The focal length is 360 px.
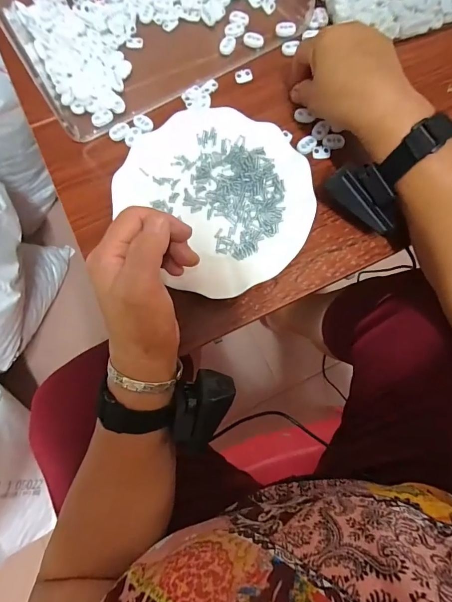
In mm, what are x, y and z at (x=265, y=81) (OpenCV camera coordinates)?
(43, -238, 385)

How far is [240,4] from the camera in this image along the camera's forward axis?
0.404 metres

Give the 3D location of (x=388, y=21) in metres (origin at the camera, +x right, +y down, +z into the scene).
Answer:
(0.177, -0.304, 0.385)

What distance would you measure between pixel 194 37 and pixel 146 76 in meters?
0.073

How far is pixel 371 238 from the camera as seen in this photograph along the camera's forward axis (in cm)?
34.8

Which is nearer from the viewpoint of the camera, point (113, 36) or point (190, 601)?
point (190, 601)

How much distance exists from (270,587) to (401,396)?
219 millimetres

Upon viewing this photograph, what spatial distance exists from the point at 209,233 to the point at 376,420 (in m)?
0.255

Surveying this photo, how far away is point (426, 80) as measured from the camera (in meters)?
0.390

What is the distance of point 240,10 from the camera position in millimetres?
403

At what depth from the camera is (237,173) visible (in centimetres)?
35.4

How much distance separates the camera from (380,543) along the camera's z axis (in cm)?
19.7

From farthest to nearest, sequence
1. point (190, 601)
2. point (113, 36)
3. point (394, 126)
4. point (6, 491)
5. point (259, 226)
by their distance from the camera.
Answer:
point (6, 491), point (113, 36), point (259, 226), point (394, 126), point (190, 601)

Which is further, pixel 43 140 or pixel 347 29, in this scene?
pixel 43 140

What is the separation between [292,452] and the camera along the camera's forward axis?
1.711 ft

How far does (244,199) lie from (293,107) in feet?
0.403

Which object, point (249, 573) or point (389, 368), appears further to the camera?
point (389, 368)

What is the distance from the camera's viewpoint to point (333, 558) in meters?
0.202

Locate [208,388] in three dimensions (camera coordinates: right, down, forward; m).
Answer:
(-0.013, 0.066, 0.265)

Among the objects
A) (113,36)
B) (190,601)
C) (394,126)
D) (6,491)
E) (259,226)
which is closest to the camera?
(190,601)

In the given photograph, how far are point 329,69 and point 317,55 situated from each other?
1.9 cm

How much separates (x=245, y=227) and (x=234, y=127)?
0.105 metres

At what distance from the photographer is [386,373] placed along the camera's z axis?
36.1cm
